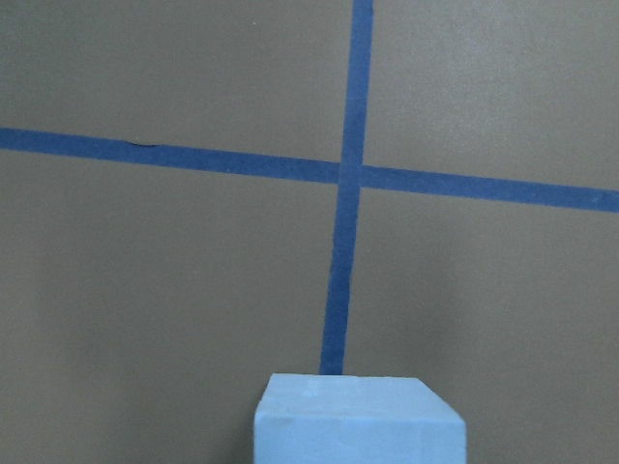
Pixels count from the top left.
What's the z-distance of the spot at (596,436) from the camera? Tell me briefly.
It's 0.184 m away.
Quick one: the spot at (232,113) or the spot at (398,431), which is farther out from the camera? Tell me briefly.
The spot at (232,113), by depth.
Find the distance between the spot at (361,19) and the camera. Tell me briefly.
0.207 m.
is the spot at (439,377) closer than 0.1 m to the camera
no
